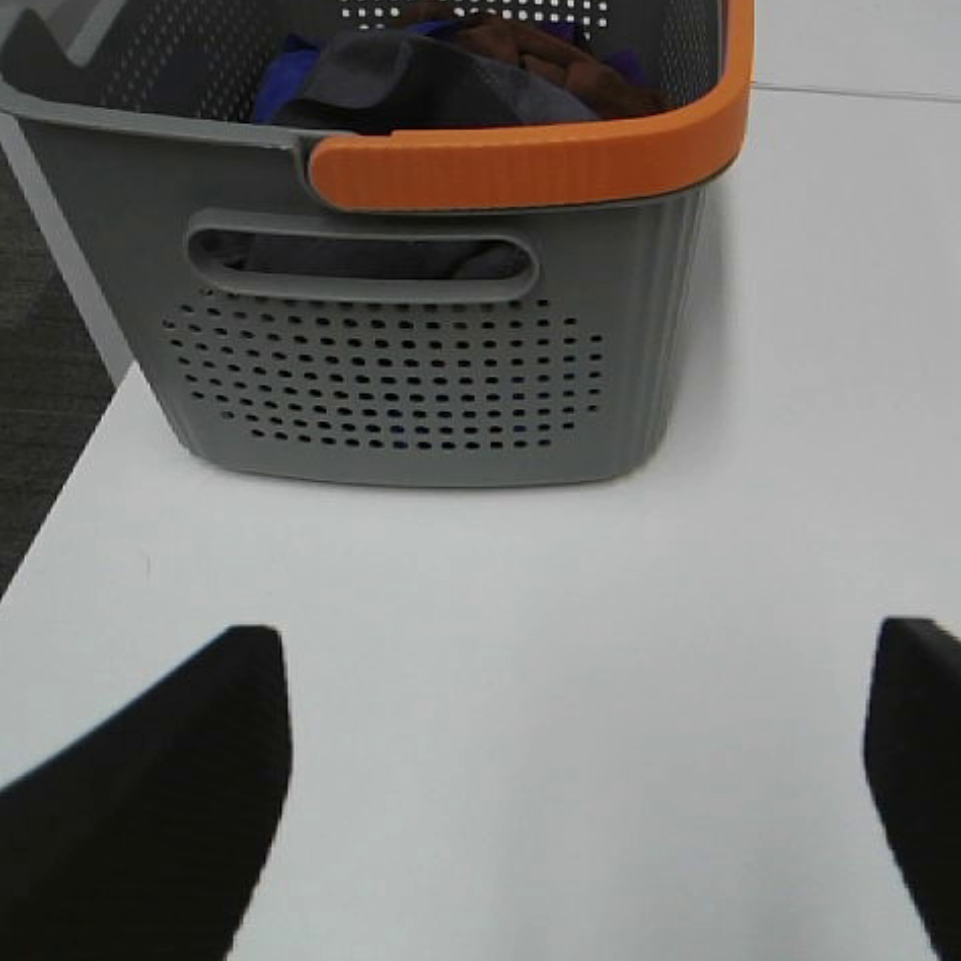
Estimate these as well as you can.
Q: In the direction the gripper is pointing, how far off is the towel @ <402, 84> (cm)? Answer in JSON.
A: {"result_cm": 42.6}
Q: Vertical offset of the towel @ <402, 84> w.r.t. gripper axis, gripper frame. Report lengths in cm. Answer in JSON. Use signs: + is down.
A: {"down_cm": -5.6}
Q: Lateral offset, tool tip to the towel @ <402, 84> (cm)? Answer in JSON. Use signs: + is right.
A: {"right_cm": -8.0}
